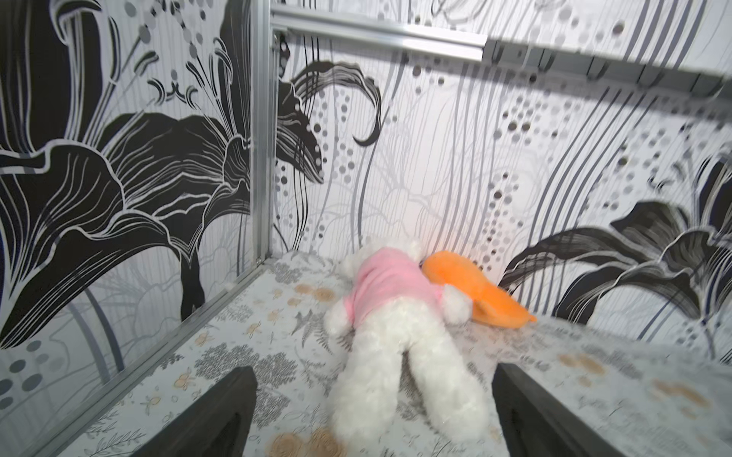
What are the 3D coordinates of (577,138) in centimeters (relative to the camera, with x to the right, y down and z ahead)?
(35.0, -14.6, 43.8)

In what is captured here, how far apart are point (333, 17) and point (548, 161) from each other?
0.426m

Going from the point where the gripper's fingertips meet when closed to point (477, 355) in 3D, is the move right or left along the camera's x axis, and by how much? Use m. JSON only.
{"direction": "right", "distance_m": 0.166}

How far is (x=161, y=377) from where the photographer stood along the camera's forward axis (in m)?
0.281

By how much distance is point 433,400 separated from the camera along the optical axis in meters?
0.277

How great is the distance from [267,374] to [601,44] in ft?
2.064

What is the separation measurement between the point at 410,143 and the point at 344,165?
0.135m

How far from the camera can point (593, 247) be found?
1.590ft

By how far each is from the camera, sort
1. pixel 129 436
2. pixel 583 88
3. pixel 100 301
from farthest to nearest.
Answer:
pixel 583 88 > pixel 100 301 > pixel 129 436

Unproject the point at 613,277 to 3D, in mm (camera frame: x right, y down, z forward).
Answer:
(464, 85, 492)

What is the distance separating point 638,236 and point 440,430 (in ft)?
1.617

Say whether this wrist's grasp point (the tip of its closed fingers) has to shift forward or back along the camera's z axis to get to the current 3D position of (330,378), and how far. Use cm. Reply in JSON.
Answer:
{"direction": "forward", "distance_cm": 22.5}

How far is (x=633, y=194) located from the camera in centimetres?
45.0

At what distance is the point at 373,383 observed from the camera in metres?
0.263

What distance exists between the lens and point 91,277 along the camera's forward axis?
0.278 metres

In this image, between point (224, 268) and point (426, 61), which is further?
point (224, 268)

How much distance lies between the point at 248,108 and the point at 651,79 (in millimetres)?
629

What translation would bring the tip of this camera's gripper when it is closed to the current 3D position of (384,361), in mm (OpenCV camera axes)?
(15, 86, 191)

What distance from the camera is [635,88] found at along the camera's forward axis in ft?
1.321

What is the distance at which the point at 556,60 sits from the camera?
1.233 ft

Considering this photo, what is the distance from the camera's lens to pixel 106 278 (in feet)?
0.962

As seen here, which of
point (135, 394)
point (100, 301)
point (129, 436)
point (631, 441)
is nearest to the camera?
point (129, 436)

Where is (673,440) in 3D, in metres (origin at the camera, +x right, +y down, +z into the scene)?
(0.397, 0.259, 0.336)

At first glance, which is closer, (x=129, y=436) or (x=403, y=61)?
(x=129, y=436)

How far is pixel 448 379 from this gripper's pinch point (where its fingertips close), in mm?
228

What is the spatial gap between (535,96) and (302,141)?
16.57 inches
